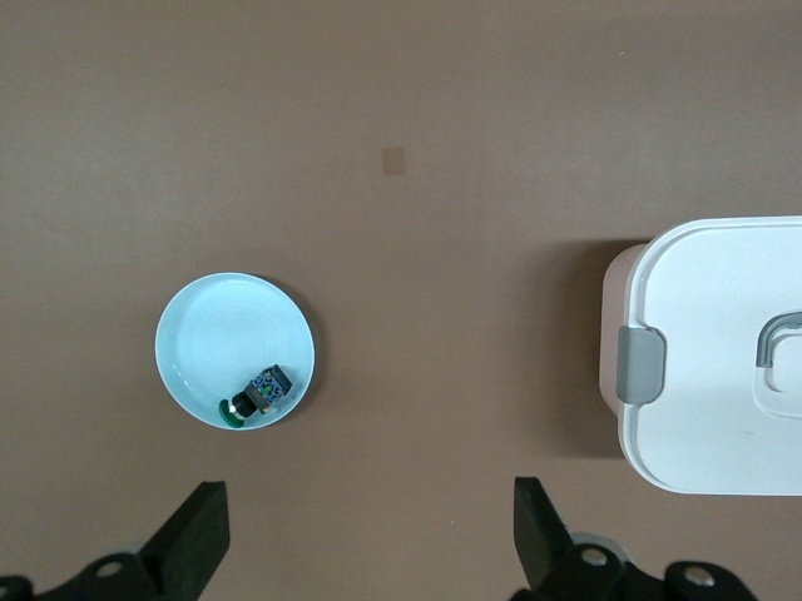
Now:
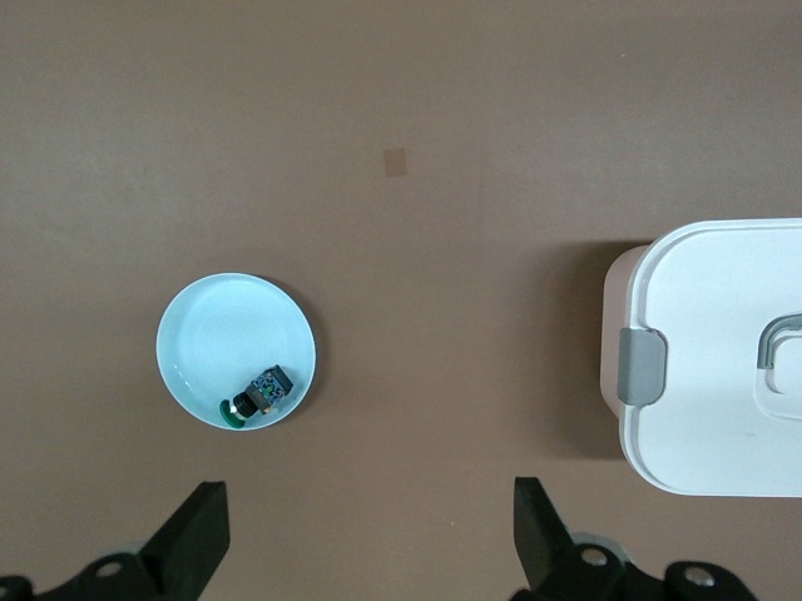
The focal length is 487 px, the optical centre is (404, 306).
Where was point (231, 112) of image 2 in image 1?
[229, 111]
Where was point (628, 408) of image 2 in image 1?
[627, 407]
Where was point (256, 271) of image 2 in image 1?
[254, 270]
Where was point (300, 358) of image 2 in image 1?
[299, 358]
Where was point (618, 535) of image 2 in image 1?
[617, 534]
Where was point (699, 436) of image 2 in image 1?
[698, 434]
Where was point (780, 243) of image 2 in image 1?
[778, 241]
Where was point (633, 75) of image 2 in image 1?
[631, 74]
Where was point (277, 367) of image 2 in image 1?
[276, 366]
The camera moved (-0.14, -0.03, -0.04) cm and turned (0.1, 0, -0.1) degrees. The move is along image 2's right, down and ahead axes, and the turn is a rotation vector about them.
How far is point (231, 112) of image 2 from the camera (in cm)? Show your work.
Same point in image 1: (229, 111)
Lens distortion: small
Without the rotation = (229, 111) rotated by (-0.1, 0, 0.1) degrees = (229, 112)
Shift in x = 229 − 231 = -2 px, too small to triangulate
Estimated depth ≈ 53.3 cm
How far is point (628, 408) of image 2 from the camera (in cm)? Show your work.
Same point in image 1: (627, 407)
Lens distortion: small
Without the rotation = (627, 407) rotated by (-0.1, 0, 0.1) degrees = (627, 408)
Shift in x = 627 − 628 = -1 px, too small to triangulate
Estimated depth ≈ 41.1 cm
